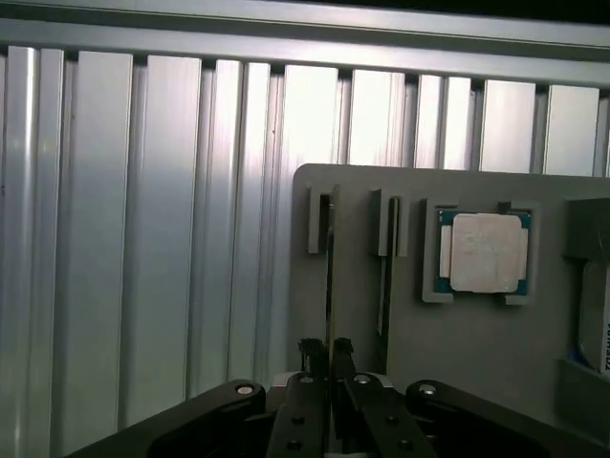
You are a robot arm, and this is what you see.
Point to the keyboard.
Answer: The camera can't see the keyboard from here.
the depth at the point at (274, 328)? Roughly is fine. Reply in plain English.
Answer: Along the camera's viewing axis, the point at (274, 328) is 221 mm out.
please estimate depth for the CPU
Roughly is fine. Reply in plain English.
Answer: The image puts the CPU at a depth of 204 mm.
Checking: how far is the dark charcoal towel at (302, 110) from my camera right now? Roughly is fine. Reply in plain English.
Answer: I can't see the dark charcoal towel here.
Can you see the holder? True or false?
Answer: True.
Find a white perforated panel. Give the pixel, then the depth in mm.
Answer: I don't see the white perforated panel anywhere in the frame.
